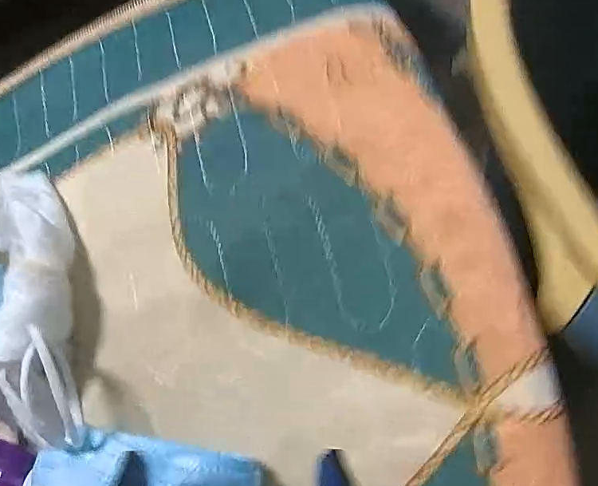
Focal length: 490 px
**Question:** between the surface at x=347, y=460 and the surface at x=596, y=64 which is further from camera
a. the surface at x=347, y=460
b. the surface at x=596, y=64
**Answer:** b

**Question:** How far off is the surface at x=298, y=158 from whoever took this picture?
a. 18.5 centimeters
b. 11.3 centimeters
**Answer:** a

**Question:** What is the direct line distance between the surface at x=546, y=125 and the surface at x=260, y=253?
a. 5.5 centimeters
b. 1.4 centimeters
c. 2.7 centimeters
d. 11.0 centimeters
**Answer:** d

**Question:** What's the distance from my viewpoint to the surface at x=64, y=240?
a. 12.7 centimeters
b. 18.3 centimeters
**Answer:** b

